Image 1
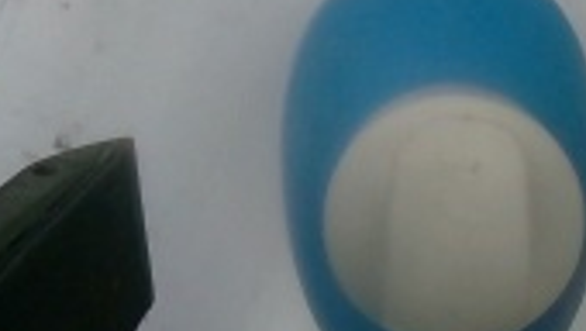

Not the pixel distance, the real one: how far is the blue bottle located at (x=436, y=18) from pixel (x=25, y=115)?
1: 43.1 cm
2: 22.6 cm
2: 22.6 cm

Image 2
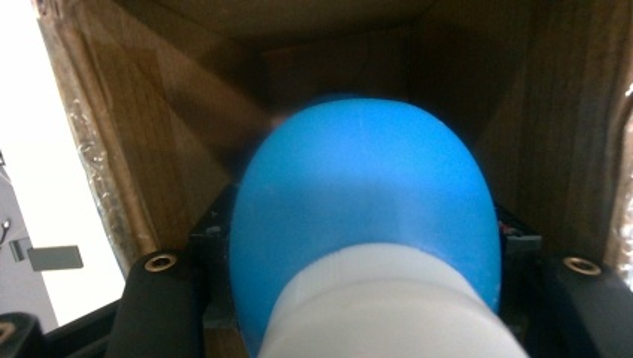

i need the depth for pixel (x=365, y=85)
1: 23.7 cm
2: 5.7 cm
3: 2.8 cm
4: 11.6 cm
1: 23.7 cm

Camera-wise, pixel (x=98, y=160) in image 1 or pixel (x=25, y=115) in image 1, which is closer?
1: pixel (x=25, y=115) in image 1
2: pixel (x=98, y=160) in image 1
2: pixel (x=98, y=160) in image 1

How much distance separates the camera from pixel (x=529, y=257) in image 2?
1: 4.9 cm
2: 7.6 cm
2: 7.6 cm

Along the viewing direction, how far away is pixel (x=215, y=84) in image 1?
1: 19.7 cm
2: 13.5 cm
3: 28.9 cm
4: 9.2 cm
3: 28.9 cm

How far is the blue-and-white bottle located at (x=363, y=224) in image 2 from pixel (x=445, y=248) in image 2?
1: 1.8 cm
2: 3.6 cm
1: 1.8 cm

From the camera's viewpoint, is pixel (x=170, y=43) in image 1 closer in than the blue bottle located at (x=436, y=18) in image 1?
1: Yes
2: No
2: No

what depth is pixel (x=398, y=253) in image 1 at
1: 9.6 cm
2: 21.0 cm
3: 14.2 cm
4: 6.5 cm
1: 9.6 cm

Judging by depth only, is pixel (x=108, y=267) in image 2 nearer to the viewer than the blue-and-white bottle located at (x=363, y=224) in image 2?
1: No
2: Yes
1: No

